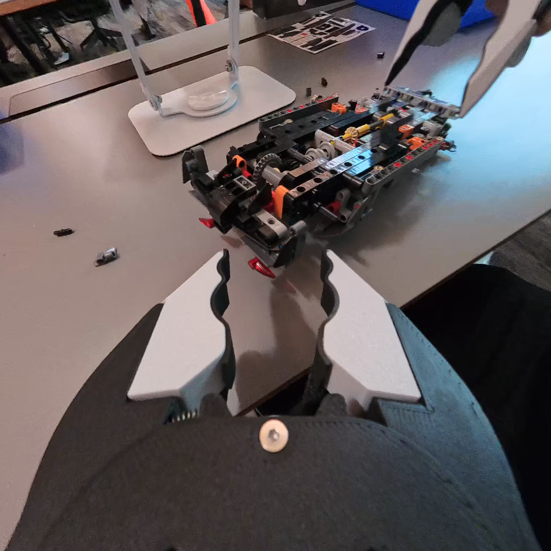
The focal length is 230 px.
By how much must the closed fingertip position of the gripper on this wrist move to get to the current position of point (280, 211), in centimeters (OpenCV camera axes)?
(0.3, -2.9, 0.8)

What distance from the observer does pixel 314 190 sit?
0.154m

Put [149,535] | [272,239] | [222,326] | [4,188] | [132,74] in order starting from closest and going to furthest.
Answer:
[149,535] < [222,326] < [272,239] < [4,188] < [132,74]

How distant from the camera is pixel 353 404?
6.5 centimetres

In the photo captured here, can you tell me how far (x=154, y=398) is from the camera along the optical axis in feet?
0.198

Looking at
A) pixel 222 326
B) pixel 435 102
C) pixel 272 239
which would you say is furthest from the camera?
pixel 435 102

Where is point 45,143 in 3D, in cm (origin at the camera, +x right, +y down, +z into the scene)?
(-34.1, -19.6, 34.3)

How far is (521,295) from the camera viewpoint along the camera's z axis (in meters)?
0.278

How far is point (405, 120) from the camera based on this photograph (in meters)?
0.215

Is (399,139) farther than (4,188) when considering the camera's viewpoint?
No

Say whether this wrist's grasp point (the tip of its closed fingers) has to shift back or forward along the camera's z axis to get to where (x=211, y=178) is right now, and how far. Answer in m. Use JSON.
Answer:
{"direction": "forward", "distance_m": 0.025}

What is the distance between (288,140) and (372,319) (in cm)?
16.5

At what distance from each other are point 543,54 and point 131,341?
24.10 inches

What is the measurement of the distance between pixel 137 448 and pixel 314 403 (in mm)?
134

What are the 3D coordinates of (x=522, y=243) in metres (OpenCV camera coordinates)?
(1.074, -0.139, 1.006)

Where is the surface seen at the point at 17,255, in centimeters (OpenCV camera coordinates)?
(-26.4, -2.0, 23.6)

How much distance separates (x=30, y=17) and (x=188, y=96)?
5.708 feet

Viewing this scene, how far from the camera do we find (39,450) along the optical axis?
0.491ft

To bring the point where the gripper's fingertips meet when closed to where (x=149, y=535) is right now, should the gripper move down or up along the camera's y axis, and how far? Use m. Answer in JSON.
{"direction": "down", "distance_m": 0.057}

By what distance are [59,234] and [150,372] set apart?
10.58 inches

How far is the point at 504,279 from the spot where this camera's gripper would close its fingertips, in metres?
0.329

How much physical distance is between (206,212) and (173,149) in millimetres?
128

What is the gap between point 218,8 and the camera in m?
3.168

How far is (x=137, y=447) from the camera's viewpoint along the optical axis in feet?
0.156

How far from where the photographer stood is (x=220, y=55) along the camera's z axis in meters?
0.449

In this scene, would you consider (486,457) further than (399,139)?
No
